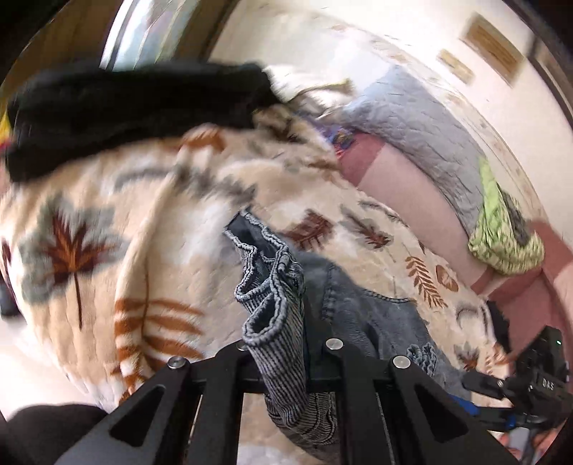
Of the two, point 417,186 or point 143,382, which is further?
point 417,186

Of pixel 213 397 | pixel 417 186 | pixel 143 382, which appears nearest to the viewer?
pixel 213 397

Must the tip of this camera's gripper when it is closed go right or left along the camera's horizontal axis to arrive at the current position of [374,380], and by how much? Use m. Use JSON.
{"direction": "right", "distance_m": 0.032}

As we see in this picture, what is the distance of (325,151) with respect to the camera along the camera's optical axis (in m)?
0.576

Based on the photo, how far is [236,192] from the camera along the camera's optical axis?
0.267m

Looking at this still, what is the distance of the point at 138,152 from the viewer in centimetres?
24.0

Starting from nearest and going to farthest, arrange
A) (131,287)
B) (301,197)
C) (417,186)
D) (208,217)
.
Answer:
1. (131,287)
2. (208,217)
3. (301,197)
4. (417,186)

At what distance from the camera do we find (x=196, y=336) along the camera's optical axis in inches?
5.50

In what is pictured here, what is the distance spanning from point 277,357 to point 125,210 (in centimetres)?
20.3

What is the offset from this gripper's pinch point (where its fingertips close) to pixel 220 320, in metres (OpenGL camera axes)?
(-0.049, -0.023, -0.027)

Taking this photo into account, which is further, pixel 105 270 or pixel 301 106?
pixel 301 106

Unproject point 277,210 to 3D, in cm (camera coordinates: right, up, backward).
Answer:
(-1.1, 4.9, -29.8)

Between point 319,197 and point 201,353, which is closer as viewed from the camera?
point 201,353

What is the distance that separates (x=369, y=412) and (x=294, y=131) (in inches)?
24.91

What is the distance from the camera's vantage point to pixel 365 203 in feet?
1.703

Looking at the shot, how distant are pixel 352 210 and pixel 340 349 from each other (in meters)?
0.399

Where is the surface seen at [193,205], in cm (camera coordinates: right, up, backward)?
(-10.0, 4.5, -22.4)

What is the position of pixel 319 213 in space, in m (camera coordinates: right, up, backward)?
(0.056, 0.053, -0.358)

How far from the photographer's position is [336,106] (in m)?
0.551

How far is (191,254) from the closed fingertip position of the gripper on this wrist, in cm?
10.1

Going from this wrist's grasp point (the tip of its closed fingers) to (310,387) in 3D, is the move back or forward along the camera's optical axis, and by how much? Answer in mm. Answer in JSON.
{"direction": "back", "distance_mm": 62}

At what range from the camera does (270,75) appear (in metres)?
0.547

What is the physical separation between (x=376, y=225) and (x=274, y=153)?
271 millimetres

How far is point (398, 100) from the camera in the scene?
1.651 ft

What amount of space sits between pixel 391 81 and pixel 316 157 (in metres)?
0.437

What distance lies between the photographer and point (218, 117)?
14.67 inches

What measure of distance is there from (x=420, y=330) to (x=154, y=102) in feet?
1.786
